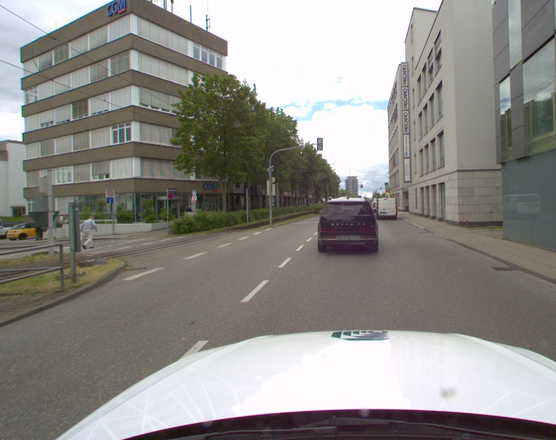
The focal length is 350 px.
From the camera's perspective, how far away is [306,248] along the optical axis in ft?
39.5

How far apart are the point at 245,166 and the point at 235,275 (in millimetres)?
27963

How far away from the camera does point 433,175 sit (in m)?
25.0

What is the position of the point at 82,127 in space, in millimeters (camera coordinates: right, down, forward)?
(-19420, -9563, 40680)

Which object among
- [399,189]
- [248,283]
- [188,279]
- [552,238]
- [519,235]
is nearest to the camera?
[248,283]

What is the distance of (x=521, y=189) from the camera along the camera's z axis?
10.7 meters

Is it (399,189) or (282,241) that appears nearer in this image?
(282,241)

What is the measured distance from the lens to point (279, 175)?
46691 mm

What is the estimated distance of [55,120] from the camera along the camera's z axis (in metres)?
44.8

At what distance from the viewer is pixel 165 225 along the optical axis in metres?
30.4

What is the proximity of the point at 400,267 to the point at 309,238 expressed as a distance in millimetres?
8260

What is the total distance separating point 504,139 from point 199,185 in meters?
33.3

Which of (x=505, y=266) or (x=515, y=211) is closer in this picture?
(x=505, y=266)

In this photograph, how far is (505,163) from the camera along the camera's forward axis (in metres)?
11.9

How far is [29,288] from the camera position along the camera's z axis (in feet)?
26.9

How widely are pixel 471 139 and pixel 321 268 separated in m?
15.3

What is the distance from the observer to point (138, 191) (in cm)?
3575

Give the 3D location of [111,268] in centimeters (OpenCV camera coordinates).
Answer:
(-393, 114, 974)

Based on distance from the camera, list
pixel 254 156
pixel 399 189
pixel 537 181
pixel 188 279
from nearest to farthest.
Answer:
pixel 188 279 → pixel 537 181 → pixel 254 156 → pixel 399 189

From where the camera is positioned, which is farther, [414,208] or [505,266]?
[414,208]

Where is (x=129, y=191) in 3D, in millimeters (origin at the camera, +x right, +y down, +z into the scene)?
(-13193, -2755, 35877)

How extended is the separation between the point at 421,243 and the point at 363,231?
4.11 m

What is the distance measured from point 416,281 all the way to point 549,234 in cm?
623
